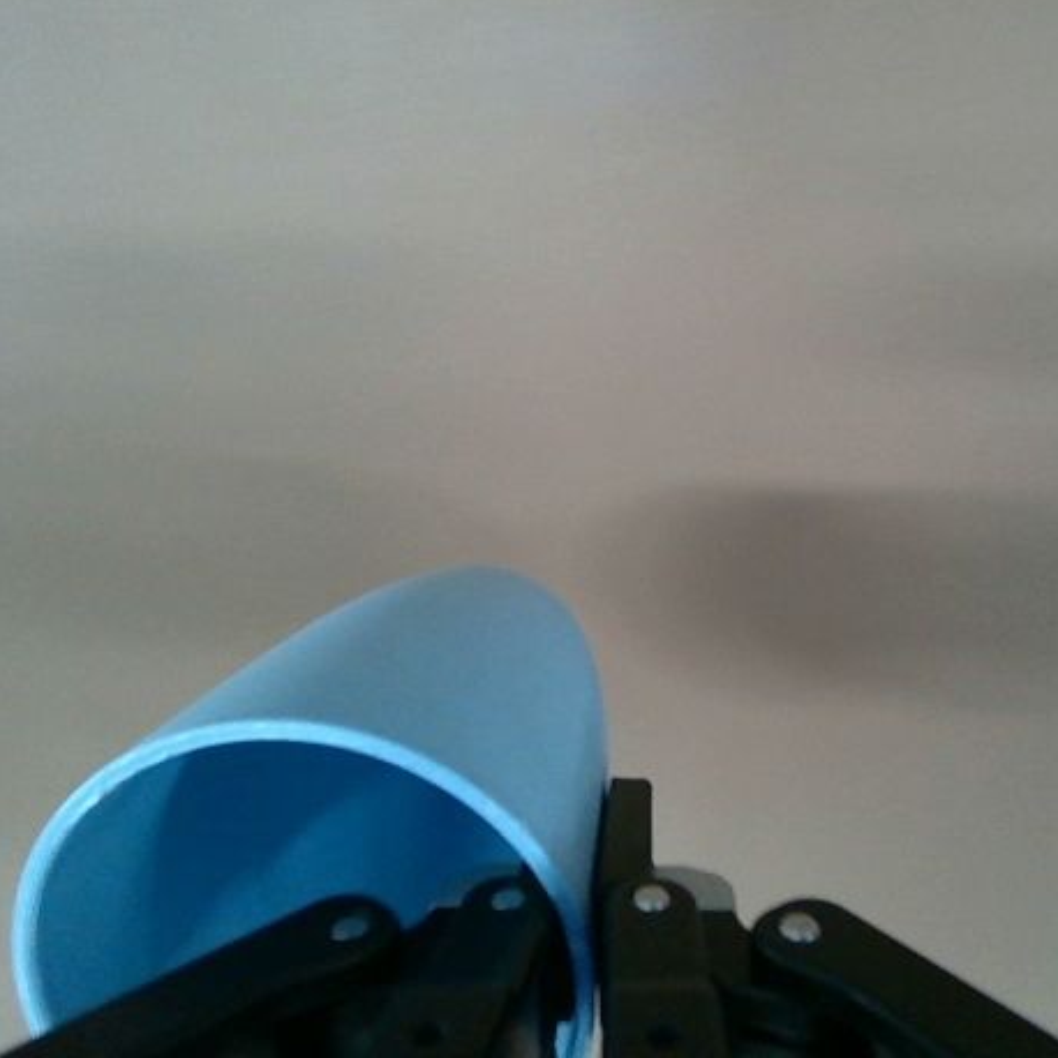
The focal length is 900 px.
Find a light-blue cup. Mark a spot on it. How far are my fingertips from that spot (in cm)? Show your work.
Where the fingertips would meet: at (605, 832), depth ≈ 16.4 cm
Light-blue cup: at (410, 751), depth ≈ 10.7 cm
Ahead = object depth - fingertip depth = 10.7 - 16.4 = -5.7 cm
Right of the fingertips ≈ -2.0 cm
Down from the fingertips ≈ -3.0 cm
Total distance = sqrt(ahead^2 + right^2 + down^2) = sqrt((-5.7)^2 + (-2.0)^2 + (-3.0)^2) = 6.7 cm
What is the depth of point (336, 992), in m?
0.102
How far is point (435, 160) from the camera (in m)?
0.271
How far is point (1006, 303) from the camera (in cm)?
26.4
